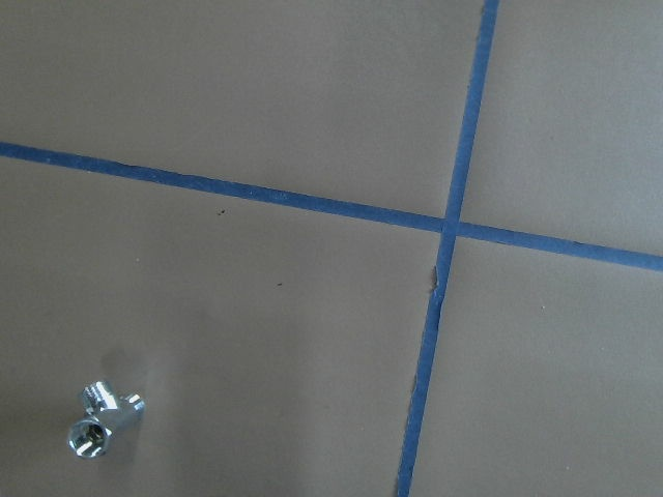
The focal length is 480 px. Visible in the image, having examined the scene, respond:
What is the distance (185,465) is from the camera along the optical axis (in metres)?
0.34

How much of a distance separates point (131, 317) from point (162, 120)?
5.53 inches

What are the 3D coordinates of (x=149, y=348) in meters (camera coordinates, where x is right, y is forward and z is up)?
(-0.129, 0.337, -0.072)

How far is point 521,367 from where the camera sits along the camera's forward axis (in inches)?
13.05

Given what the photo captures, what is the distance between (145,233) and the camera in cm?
33.7

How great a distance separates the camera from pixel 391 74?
0.33 meters

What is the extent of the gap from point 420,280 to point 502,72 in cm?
15.5

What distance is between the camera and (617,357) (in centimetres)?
33.0

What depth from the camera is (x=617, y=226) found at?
0.33 metres

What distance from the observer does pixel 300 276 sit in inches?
13.19

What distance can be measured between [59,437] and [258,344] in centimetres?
15.7

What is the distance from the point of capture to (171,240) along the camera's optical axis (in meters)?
0.34

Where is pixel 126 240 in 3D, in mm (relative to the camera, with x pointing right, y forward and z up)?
(-145, 338, 4)

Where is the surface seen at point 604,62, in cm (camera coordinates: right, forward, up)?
(18.8, 33.0, 12.8)

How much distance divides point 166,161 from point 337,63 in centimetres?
13.8

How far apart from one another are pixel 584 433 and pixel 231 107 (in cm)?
33.5

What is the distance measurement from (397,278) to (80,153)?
0.788ft

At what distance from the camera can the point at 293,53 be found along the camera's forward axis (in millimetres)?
335
